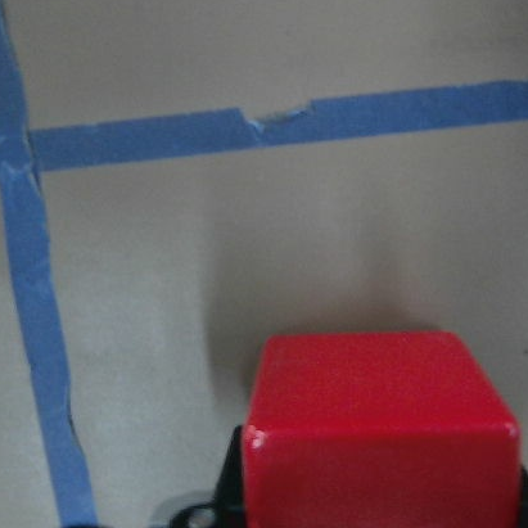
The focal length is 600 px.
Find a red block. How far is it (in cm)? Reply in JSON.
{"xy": [382, 440], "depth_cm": 10.5}
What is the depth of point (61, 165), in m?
0.140
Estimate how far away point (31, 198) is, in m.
0.142
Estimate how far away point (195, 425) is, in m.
0.154
